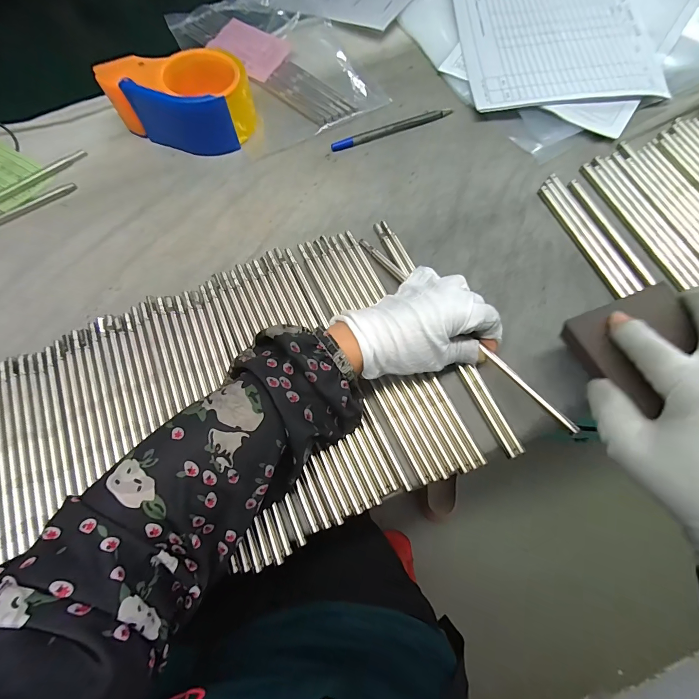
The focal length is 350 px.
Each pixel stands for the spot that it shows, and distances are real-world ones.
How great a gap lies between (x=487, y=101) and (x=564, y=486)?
39.53 inches

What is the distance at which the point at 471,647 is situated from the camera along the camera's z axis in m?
0.934

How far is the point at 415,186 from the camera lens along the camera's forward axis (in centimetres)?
36.1

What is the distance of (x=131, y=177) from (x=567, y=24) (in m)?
0.540

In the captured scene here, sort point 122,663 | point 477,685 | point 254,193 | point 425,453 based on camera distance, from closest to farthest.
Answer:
point 122,663 < point 425,453 < point 254,193 < point 477,685

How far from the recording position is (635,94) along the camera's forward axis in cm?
37.5

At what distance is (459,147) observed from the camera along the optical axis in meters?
0.370

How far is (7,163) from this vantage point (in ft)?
1.269

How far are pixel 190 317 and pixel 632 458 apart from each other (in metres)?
0.338

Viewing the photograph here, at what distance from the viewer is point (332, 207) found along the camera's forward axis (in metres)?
0.358

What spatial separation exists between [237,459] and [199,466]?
21 millimetres

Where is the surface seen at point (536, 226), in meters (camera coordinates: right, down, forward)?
(0.183, -0.120, 0.339)

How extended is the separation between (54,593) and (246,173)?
0.372 metres

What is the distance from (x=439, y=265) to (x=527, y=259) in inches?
3.24

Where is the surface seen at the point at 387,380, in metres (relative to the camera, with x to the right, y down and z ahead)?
(0.031, 0.026, 0.289)

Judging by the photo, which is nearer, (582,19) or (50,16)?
(582,19)

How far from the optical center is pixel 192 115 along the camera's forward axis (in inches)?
14.02

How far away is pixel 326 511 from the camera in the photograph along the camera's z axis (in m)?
0.260

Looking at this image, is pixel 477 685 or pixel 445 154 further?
pixel 477 685

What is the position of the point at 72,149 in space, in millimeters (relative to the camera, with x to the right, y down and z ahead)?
(-316, -228, 397)

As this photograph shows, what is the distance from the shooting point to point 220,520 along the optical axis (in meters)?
0.207

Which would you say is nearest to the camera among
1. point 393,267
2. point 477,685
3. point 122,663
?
point 122,663

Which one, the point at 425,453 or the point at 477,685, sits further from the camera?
the point at 477,685
